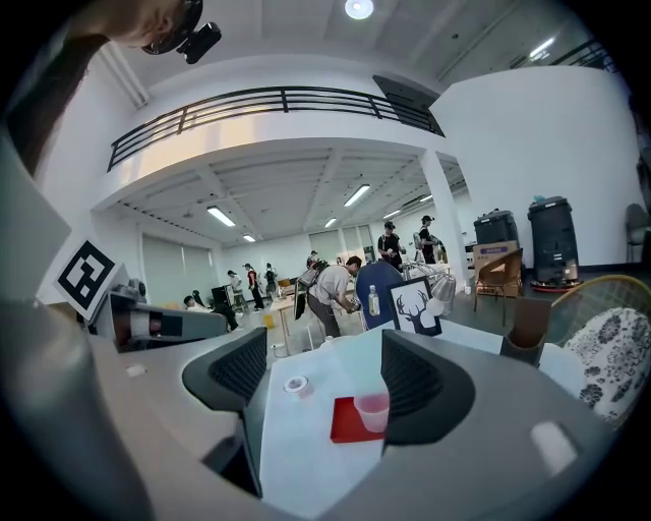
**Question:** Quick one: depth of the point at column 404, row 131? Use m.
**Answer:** 1.768

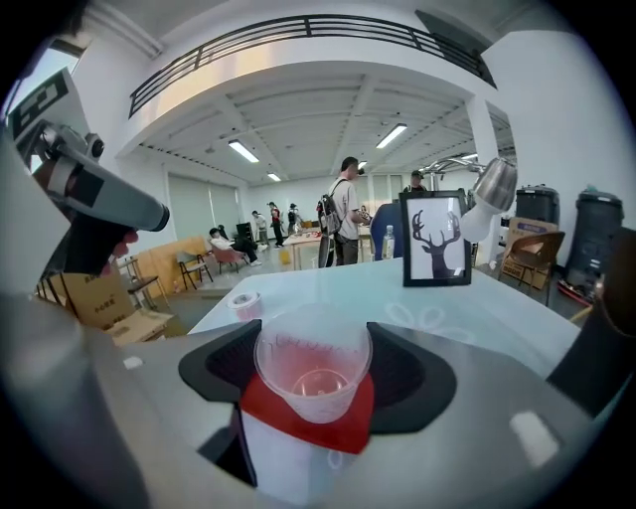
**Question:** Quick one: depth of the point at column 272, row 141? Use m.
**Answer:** 2.808

